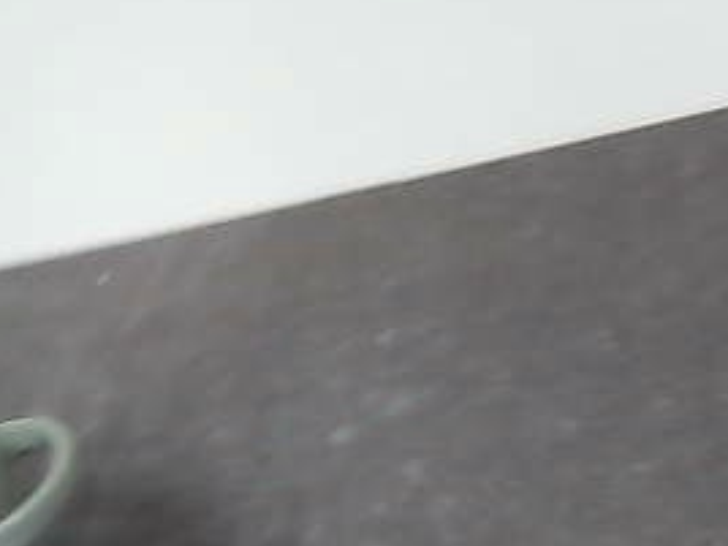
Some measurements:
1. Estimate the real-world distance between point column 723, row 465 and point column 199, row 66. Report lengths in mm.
438
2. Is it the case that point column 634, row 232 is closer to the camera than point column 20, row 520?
No
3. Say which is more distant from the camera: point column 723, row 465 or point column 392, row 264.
point column 392, row 264
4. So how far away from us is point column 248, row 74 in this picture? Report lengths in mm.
790
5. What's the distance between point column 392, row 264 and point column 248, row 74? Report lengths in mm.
168
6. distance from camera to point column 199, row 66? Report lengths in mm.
790
